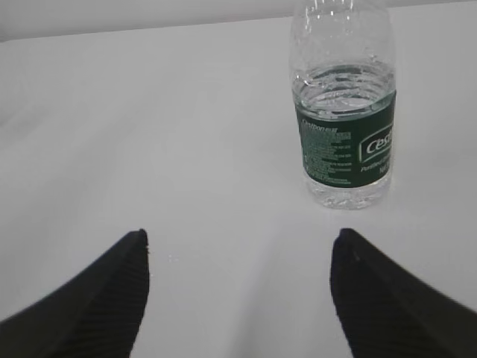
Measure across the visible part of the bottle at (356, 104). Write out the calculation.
True size ≈ 5.7 cm
Edge pixels: (294, 104), (394, 104)
Size in the image = 394 - 294 = 100 px
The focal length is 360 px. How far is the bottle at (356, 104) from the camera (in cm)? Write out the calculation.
Distance = focal length * true size / size in the image = 360 * 5.7 / 100 = 20.5 cm
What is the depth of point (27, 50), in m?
0.696
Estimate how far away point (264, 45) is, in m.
0.492
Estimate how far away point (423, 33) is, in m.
0.418
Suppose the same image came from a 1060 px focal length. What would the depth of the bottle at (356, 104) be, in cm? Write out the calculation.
Distance = focal length * true size / size in the image = 1060 * 5.7 / 100 = 60.4 cm
